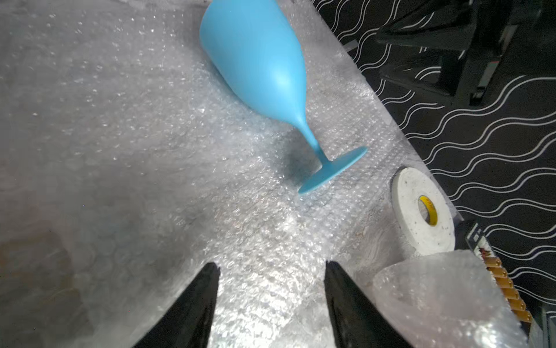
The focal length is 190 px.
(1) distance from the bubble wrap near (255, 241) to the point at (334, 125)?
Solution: 7.2in
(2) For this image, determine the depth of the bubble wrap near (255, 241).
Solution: 6.6in
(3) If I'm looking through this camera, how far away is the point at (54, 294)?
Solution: 4.3in
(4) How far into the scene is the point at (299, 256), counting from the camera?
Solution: 7.1in
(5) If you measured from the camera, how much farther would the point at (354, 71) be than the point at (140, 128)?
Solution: 7.3in
